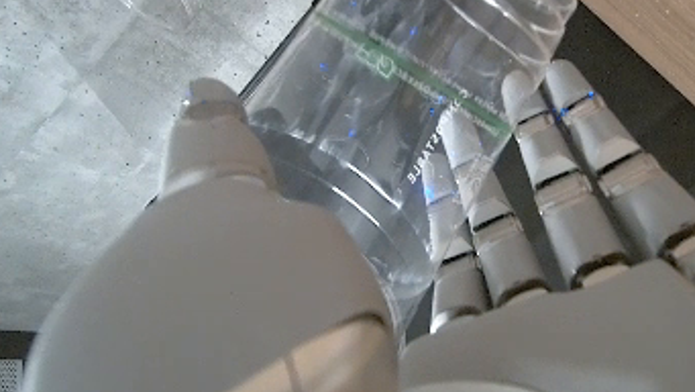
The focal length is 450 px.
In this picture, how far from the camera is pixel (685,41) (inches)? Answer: 13.2
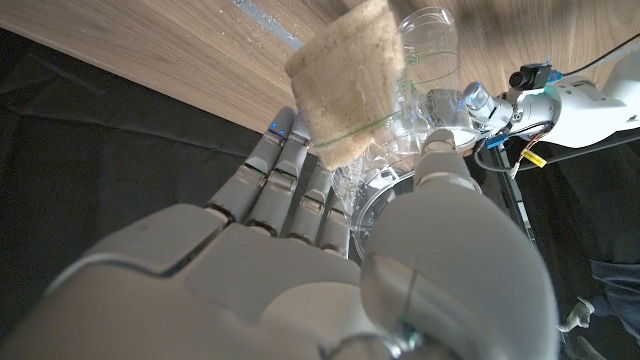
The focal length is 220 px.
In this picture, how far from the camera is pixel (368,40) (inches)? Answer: 3.7
